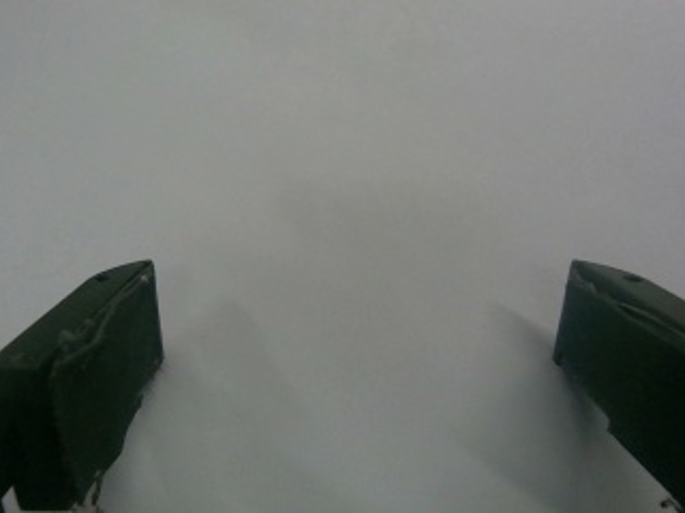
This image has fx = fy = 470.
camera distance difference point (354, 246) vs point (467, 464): 3.0 centimeters
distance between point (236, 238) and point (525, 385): 7.6 centimeters
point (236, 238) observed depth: 11.9 centimeters
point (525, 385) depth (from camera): 9.9 centimeters
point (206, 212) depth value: 12.4 centimeters
